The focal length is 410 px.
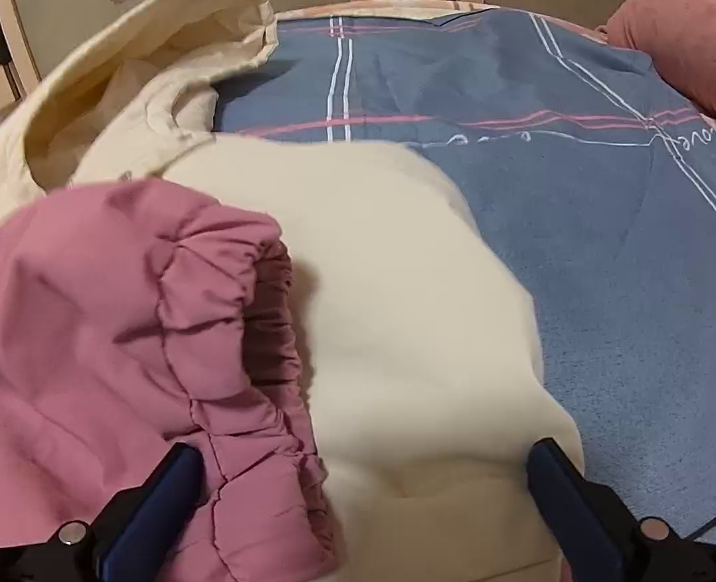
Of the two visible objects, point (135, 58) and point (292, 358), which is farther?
point (135, 58)

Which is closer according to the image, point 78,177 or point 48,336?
point 48,336

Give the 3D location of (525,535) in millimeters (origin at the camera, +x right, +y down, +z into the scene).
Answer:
(42, 60, 83)

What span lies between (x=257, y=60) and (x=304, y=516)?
411mm

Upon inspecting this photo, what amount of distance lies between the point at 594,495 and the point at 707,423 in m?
0.12

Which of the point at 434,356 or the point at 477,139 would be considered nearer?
the point at 434,356

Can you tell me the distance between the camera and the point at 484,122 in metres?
0.30

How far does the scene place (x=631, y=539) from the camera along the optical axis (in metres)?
0.06

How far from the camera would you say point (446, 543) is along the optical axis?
82mm

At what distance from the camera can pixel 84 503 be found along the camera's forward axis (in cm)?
8.0

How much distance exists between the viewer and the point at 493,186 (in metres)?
0.24

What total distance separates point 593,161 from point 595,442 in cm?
22.3

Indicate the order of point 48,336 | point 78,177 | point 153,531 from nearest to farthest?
point 153,531 < point 48,336 < point 78,177

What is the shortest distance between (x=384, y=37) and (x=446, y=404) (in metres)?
0.52

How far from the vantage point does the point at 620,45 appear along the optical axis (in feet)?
1.76

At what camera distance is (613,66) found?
39.8cm

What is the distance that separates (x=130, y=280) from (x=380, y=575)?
0.09 meters

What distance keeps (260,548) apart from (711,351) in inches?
8.56

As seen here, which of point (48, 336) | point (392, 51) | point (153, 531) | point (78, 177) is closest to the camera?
point (153, 531)

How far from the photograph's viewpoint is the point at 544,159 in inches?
10.28

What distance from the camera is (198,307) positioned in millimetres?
90

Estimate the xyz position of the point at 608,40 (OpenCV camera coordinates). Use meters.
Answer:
(0.487, -0.517, 0.589)

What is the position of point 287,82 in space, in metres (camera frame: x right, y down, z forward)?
(-0.071, -0.214, 0.376)
